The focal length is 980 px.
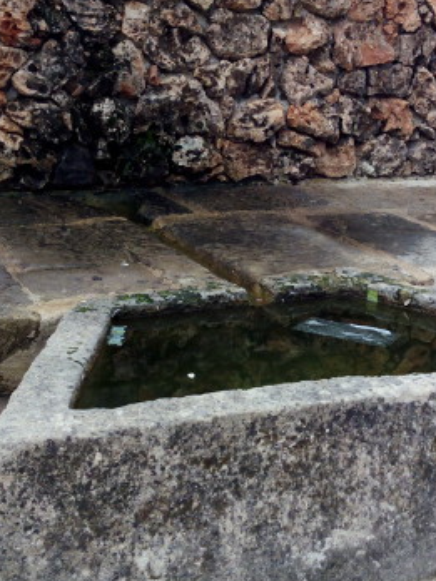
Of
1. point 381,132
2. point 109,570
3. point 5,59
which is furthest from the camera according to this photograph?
point 381,132

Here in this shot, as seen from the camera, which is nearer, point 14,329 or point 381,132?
point 14,329

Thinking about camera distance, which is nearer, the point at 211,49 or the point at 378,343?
the point at 378,343

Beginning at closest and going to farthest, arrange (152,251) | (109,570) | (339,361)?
(109,570)
(339,361)
(152,251)

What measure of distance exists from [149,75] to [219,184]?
18.6 inches

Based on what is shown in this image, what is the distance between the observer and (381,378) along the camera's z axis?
1.69 metres

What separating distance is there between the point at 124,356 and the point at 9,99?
165 centimetres

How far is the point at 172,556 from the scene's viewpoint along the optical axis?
1.52 metres

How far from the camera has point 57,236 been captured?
110 inches

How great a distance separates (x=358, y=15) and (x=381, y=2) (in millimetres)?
118

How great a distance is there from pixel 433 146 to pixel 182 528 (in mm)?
2757

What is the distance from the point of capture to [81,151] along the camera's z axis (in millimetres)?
3379

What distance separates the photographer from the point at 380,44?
3718 mm

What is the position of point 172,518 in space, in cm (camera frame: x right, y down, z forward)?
(-7, 34, 151)

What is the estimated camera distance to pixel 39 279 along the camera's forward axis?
2.39 meters

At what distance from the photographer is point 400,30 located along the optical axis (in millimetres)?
3757

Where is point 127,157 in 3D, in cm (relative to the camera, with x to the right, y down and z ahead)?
(-32, -47, 345)

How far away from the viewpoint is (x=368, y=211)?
3318mm

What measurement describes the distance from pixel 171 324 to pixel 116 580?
675 mm

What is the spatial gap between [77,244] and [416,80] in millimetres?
1767

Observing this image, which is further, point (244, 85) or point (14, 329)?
point (244, 85)

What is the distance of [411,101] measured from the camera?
385 centimetres

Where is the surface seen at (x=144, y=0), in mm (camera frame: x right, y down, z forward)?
(-251, -990, 3330)
